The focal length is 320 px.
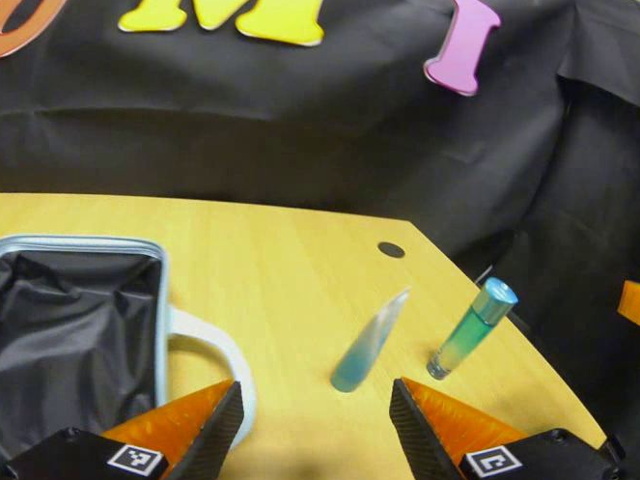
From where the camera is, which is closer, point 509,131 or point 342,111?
point 342,111

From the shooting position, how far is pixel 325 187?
0.584 m

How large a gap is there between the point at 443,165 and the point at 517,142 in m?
0.217

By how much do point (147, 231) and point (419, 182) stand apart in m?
0.540

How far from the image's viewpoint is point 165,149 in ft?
1.484

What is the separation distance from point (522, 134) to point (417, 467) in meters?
0.786

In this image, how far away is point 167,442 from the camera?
0.238 ft

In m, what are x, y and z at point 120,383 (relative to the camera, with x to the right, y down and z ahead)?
(-0.162, 0.127, 0.184)

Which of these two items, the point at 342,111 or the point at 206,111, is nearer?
the point at 206,111

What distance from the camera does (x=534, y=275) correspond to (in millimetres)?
726

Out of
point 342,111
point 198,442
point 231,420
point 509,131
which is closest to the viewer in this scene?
point 198,442

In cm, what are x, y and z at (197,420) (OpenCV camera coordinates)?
(-4.7, 7.7, 9.2)

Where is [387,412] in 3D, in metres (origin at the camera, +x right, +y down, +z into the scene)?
(0.063, 0.182, 0.242)

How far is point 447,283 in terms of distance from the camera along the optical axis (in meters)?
0.496

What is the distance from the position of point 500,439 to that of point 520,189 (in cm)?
75.9

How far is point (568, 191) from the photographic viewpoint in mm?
612

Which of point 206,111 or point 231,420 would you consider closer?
point 231,420

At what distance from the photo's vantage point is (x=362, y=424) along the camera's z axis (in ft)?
0.733

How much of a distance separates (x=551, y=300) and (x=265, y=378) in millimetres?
809

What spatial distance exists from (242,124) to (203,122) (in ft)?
0.217

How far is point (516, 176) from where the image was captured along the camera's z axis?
0.634m

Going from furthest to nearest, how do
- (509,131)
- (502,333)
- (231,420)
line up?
(509,131) → (502,333) → (231,420)

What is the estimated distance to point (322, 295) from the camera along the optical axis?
383 mm
